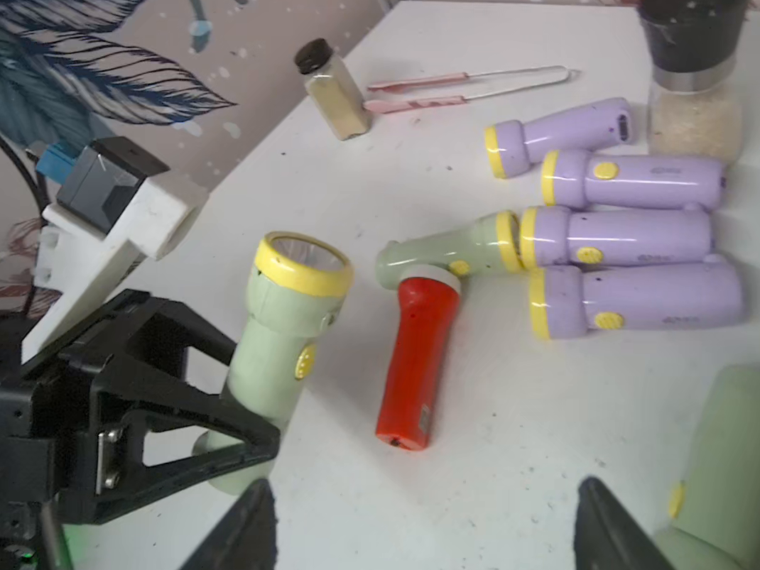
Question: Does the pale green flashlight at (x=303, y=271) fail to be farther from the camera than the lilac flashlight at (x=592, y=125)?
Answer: Yes.

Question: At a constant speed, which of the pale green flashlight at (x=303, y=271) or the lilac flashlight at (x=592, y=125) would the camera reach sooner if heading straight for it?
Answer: The pale green flashlight.

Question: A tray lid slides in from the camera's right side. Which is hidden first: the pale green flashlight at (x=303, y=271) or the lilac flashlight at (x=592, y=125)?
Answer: The lilac flashlight.

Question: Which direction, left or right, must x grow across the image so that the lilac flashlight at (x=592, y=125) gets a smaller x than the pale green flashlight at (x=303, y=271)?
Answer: Left.

